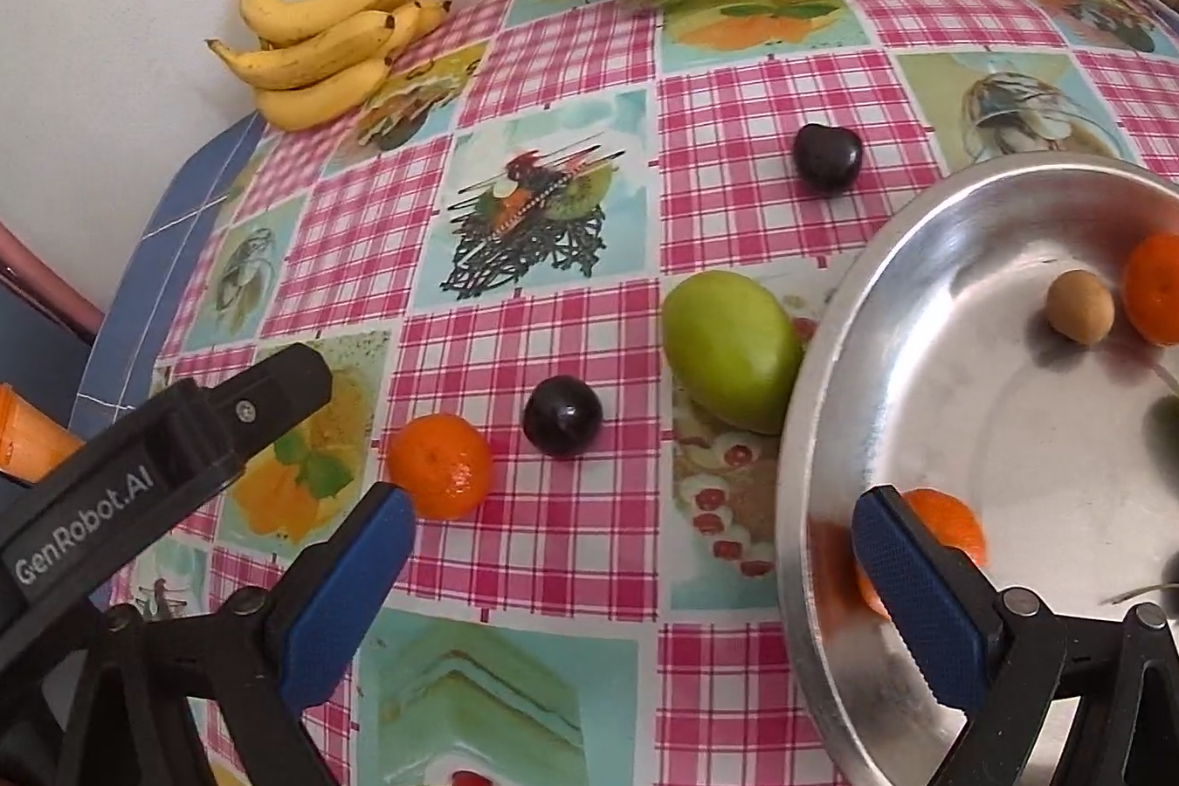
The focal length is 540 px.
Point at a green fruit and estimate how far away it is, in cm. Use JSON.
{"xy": [733, 347], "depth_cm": 14.8}
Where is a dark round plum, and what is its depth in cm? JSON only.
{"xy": [563, 414], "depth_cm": 16.9}
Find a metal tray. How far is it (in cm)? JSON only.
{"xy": [936, 375], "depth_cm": 15.4}
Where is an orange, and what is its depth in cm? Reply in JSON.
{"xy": [437, 457], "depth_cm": 16.4}
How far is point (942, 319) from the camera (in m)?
0.16
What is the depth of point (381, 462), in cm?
20.5
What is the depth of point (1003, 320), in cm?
15.4
